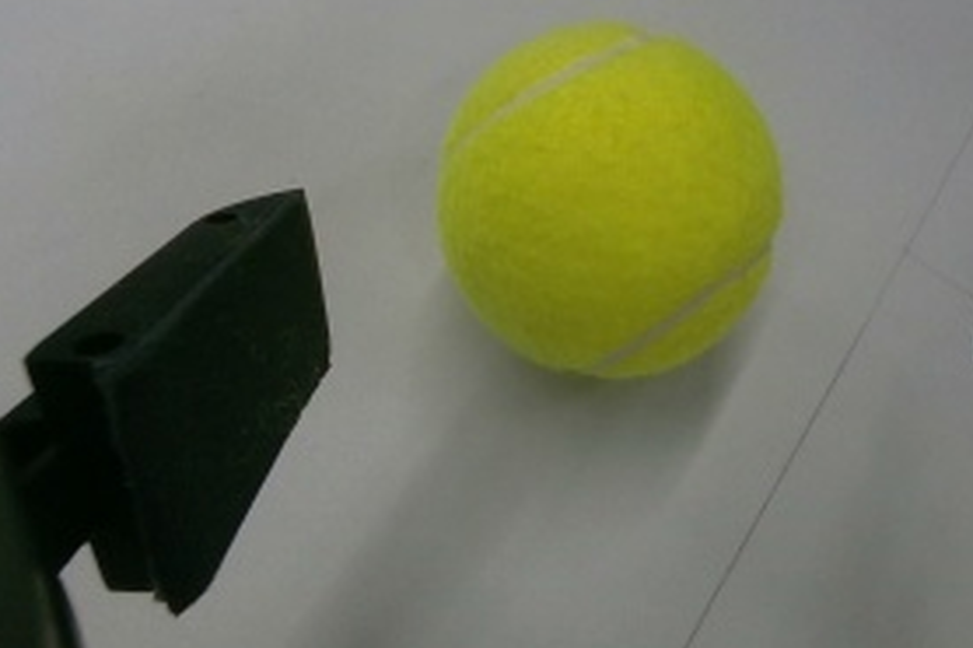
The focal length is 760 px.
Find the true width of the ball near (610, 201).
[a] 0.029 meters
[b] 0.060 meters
[b]
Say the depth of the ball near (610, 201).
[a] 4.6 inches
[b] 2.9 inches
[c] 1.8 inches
[a]
